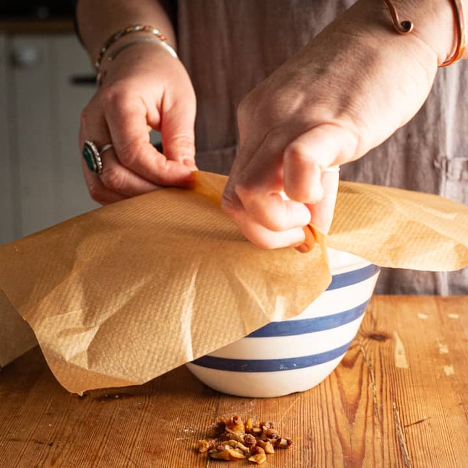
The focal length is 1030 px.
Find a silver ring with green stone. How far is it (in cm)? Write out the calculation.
Position in the image: (94, 155)
Opposite edges: (94, 143), (94, 171)
Span in pixels = 171 - 143 = 28 px
Physical span ≈ 2.3 cm
Depth = focal length × physical span / span in pixels = 1030 × 2.3 / 28 = 84.6 cm
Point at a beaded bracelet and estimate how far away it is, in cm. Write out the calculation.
Position in the image: (130, 31)
Opposite edges: (101, 47), (165, 36)
Span in pixels = √((165 - 101)² + (47 - 36)²) = 65 px
Physical span ≈ 5.5 cm
Depth = focal length × physical span / span in pixels = 1030 × 5.5 / 65 = 87.2 cm
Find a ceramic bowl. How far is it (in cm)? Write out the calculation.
Position in the image: (296, 340)
Opposite edges: (219, 390), (379, 270)
Span in pixels = √((379 - 219)² + (390 - 270)²) = 200 px
Physical span ≈ 13.7 cm
Depth = focal length × physical span / span in pixels = 1030 × 13.7 / 200 = 70.6 cm
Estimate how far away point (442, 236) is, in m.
0.69
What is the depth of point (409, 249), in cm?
67.7
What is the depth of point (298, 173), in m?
0.58
